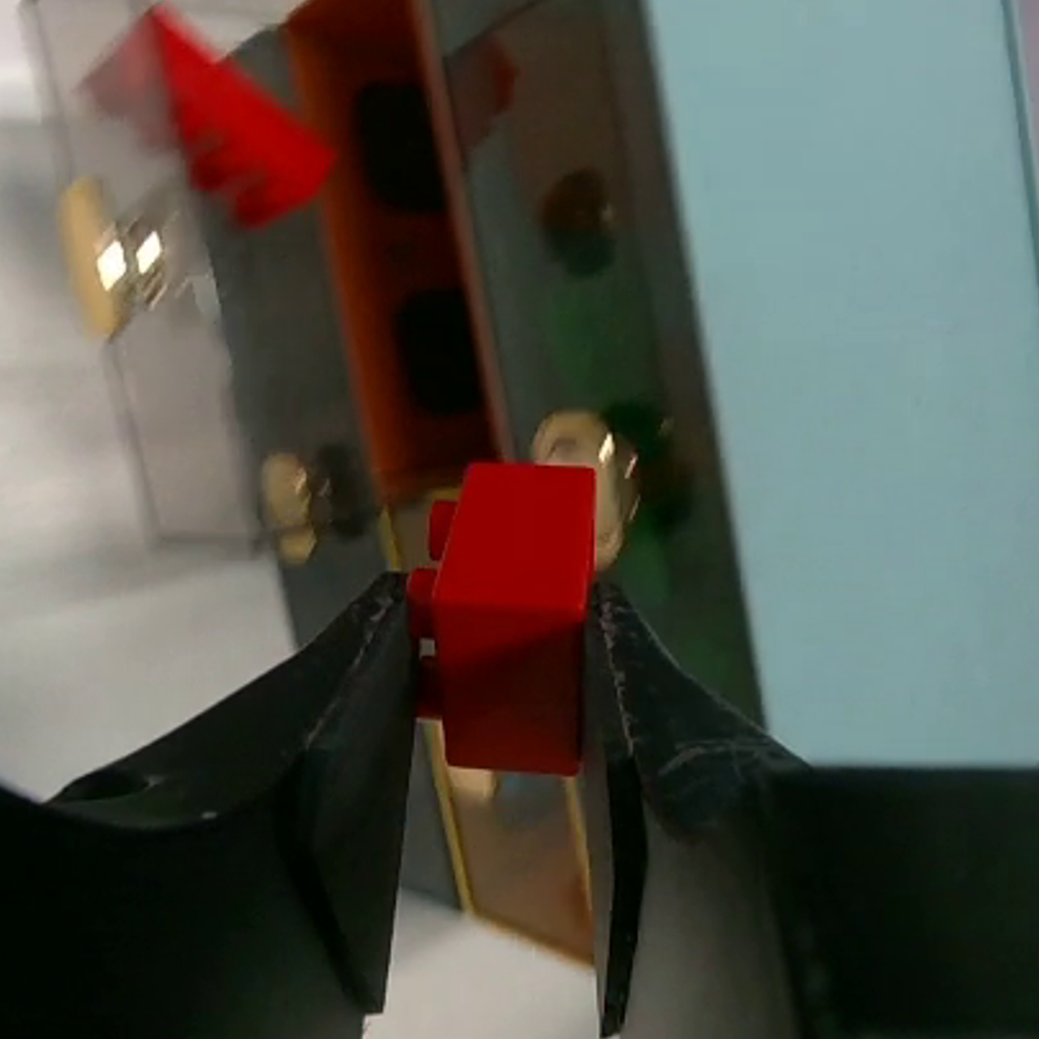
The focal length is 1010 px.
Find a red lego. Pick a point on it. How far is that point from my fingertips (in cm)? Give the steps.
Where the fingertips would meet: at (499, 602), depth ≈ 14.9 cm
Red lego: at (515, 595), depth ≈ 12.8 cm
Forward = object depth - fingertip depth = 12.8 - 14.9 = -2.1 cm
Right of the fingertips ≈ 0.3 cm
Down from the fingertips ≈ -0.3 cm
Distance = sqrt(forward^2 + right^2 + down^2) = sqrt((-2.1)^2 + 0.3^2 + (-0.3)^2) = 2.1 cm
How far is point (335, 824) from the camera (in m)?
0.08
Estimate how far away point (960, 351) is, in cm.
35.1
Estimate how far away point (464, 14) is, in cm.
27.9
